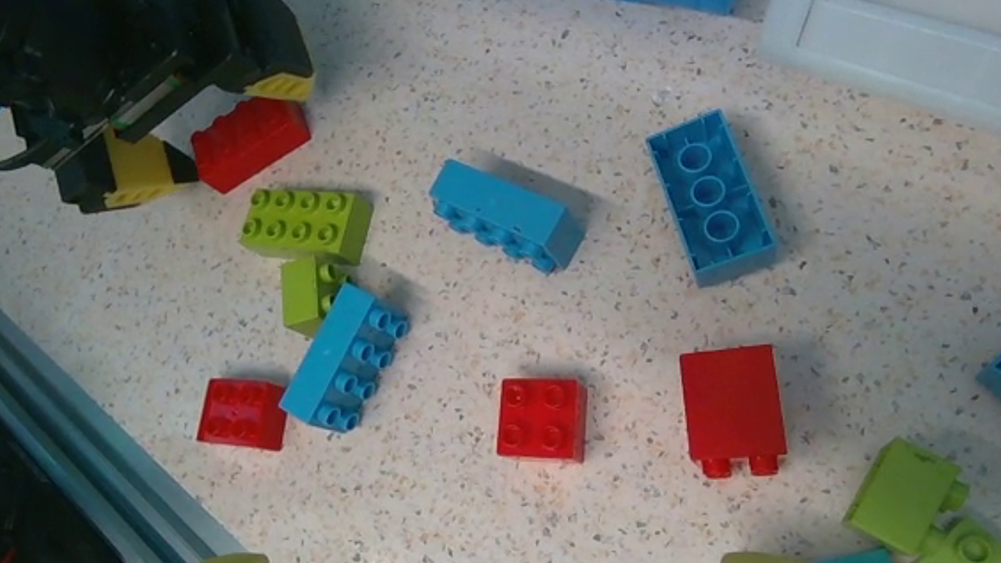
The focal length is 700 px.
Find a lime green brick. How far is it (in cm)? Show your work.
Pixel: (913, 483)
Opposite edges: (884, 542), (935, 454)
Size in the image = √((935 - 884)² + (542 - 454)²) = 102 px
True size ≈ 3.1 cm
Depth = focal length · true size / size in the image = 700 · 3.1 / 102 = 21.3 cm
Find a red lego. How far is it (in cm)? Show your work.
Pixel: (732, 393)
Opposite edges: (727, 350), (739, 458)
Size in the image = √((739 - 727)² + (458 - 350)²) = 109 px
True size ≈ 3.7 cm
Depth = focal length · true size / size in the image = 700 · 3.7 / 109 = 23.8 cm
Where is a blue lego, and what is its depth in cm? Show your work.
Pixel: (483, 206)
Opposite edges: (436, 183), (575, 249)
Size in the image = √((575 - 436)² + (249 - 183)²) = 154 px
True size ≈ 6.8 cm
Depth = focal length · true size / size in the image = 700 · 6.8 / 154 = 30.9 cm
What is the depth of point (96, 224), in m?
0.436
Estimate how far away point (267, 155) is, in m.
0.386
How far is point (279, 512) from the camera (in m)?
0.331
